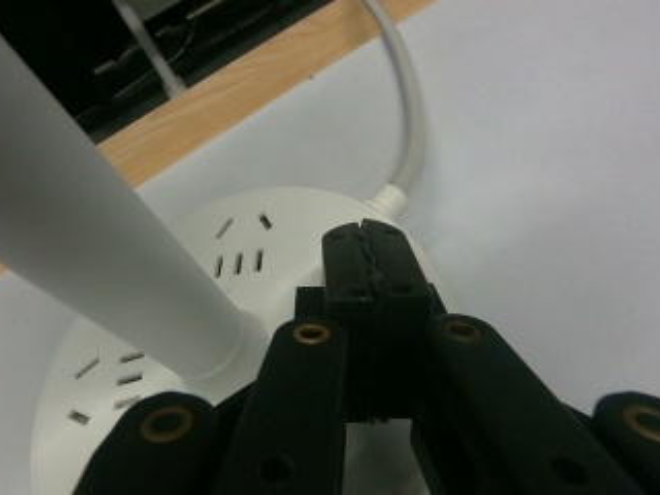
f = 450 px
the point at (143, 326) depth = 3 inches
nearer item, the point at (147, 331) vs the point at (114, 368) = the point at (147, 331)
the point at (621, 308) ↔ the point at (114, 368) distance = 5 inches
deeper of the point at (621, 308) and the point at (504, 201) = the point at (504, 201)
